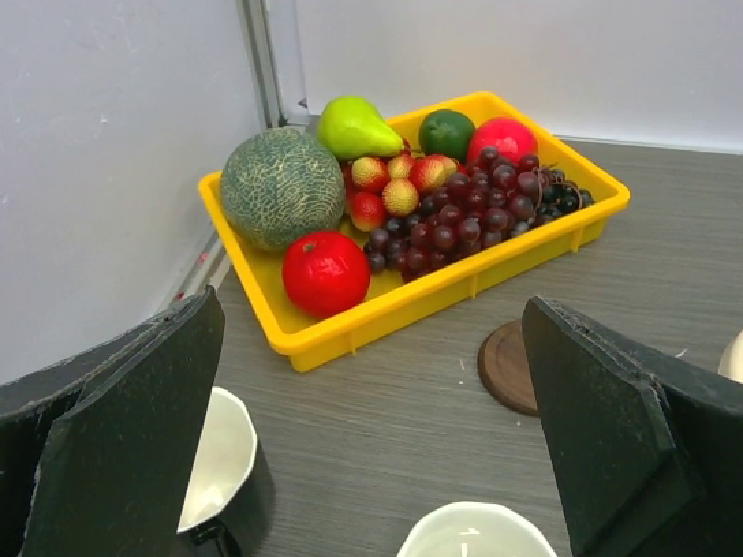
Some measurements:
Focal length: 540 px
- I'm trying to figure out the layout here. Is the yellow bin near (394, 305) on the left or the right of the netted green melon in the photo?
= right
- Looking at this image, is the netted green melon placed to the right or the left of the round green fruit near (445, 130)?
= left
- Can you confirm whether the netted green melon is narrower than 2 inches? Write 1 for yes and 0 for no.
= 0
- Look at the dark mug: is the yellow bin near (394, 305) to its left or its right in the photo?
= right
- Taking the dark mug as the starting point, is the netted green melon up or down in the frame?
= up
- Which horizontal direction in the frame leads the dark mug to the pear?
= right
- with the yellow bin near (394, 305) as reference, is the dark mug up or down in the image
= down
